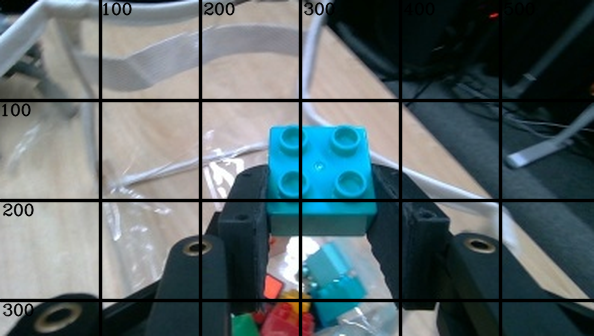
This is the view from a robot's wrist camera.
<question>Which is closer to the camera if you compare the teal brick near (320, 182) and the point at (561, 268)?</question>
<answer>teal brick near (320, 182)</answer>
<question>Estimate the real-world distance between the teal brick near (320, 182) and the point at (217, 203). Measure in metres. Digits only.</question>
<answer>0.27</answer>
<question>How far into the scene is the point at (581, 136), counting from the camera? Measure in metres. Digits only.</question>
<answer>1.63</answer>
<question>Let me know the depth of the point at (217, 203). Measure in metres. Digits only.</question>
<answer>0.34</answer>
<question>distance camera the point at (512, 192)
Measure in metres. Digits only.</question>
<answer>1.38</answer>
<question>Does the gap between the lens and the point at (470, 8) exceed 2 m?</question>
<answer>no</answer>
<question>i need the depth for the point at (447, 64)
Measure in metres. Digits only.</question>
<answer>1.65</answer>
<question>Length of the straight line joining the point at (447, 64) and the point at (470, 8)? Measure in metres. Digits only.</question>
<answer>0.27</answer>
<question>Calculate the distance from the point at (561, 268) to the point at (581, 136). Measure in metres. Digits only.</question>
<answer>0.80</answer>
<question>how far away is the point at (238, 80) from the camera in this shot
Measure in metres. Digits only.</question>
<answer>0.46</answer>
